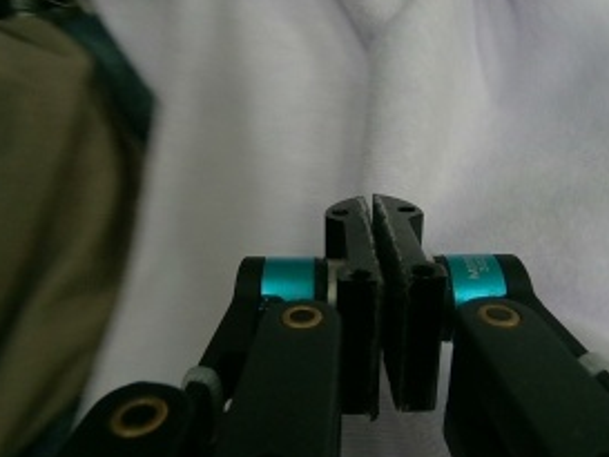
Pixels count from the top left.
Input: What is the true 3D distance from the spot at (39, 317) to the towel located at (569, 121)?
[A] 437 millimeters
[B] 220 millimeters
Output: [B]
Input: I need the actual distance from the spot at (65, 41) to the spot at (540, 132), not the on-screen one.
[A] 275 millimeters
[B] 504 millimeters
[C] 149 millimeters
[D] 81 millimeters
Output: [A]
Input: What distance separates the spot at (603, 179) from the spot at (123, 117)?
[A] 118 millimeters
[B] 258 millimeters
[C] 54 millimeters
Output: [B]
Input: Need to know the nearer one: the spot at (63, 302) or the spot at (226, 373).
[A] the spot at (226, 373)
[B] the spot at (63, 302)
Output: [A]
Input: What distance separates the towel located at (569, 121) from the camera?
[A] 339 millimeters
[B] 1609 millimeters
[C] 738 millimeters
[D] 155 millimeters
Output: [D]
